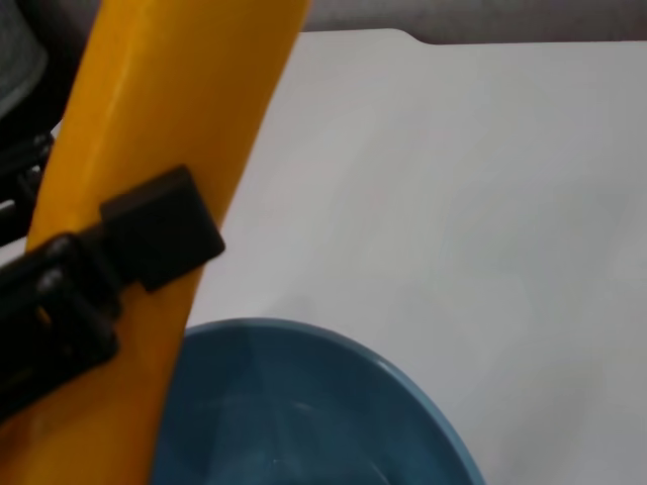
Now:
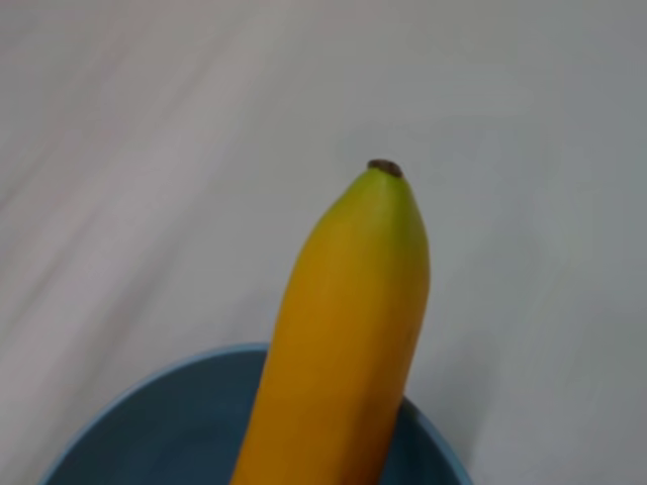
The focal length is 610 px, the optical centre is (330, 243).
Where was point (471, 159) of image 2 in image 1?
[625, 282]
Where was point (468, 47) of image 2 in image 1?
[611, 169]
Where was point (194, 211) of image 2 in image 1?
[354, 327]
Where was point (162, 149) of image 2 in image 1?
[320, 266]
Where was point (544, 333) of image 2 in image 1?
out of view
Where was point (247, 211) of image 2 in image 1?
[404, 328]
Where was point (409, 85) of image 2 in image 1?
[554, 206]
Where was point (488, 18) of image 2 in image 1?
[629, 140]
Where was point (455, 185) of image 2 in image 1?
[611, 308]
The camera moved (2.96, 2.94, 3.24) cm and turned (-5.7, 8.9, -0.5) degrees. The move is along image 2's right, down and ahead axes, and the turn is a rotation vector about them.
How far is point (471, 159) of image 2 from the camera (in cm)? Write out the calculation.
Match in image 1: (625, 282)
Lens distortion: small
Without the rotation = (625, 282) rotated by (5.7, -8.9, 0.5) degrees = (515, 223)
Disparity in y = 223 − 159 = 64 px
Pixels from centre = 223 − 243 = -20 px
Depth = (focal length × move down − pixels from centre × move ahead) / disparity = (610 × 2.94 − (-20) × 3.24) / 64 = (1793.4 − (-64.8)) / 64 = 1858.2 / 64 = 29.0 cm
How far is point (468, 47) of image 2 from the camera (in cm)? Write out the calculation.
Match in image 1: (611, 169)
Lens distortion: small
Without the rotation = (611, 169) rotated by (5.7, -8.9, 0.5) degrees = (507, 114)
Disparity in y = 114 − 47 = 67 px
Pixels from centre = 114 − 243 = -129 px
Depth = (focal length × move down − pixels from centre × move ahead) / disparity = (610 × 2.94 − (-129) × 3.24) / 67 = (1793.4 − (-417.96)) / 67 = 2211.36 / 67 = 33.0 cm
